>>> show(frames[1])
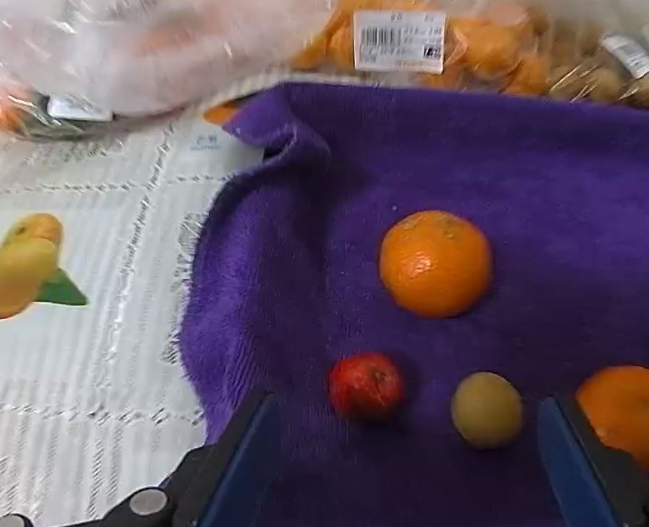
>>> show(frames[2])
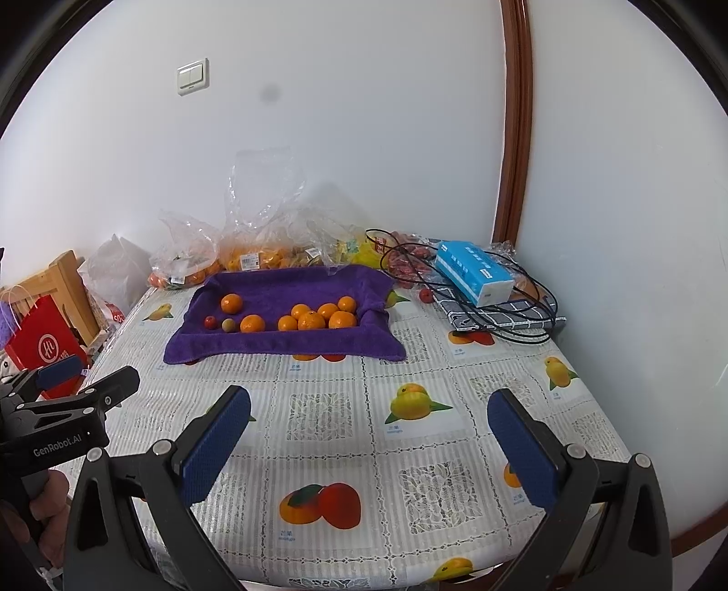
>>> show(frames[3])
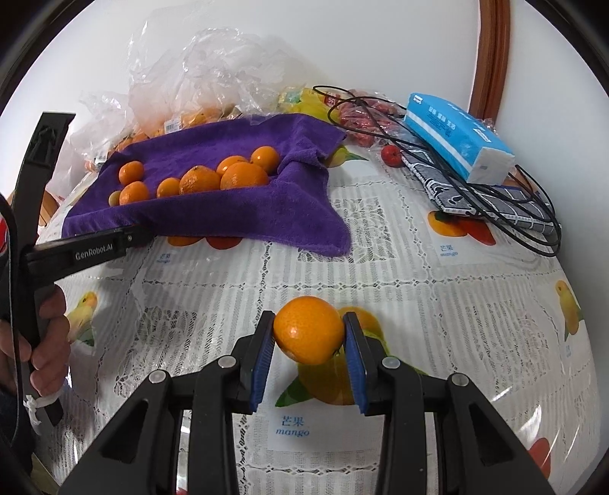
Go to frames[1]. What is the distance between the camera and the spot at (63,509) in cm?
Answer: 15.6
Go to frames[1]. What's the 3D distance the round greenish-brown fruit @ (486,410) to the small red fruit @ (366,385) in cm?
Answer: 4.0
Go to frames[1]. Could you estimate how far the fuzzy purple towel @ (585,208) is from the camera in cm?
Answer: 23.6
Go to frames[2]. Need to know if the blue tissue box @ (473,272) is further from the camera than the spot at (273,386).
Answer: yes
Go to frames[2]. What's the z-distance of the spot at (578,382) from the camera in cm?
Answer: 34.7
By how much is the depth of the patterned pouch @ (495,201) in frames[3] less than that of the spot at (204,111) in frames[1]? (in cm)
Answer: 8.8
